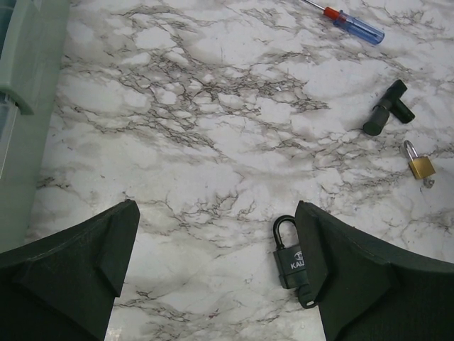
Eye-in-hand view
| TCP approach offset of the small brass padlock at pixel (421, 166) | 22 centimeters |
| the small brass padlock at pixel (421, 166) lateral side vs the fingertips | right |
